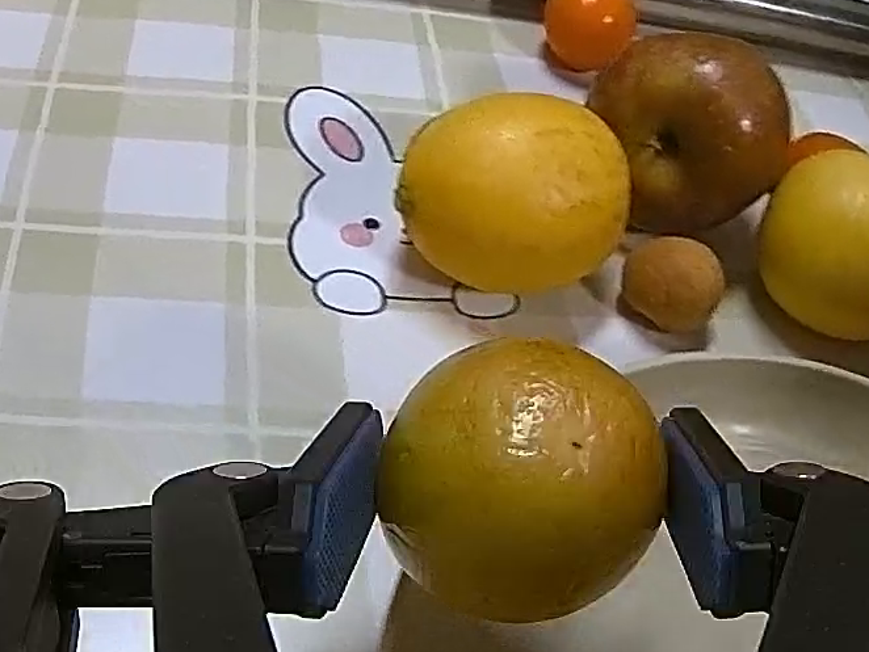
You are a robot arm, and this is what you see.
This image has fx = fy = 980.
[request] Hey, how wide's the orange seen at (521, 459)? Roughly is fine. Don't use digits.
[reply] forty millimetres
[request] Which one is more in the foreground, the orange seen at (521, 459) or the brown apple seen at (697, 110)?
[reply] the orange
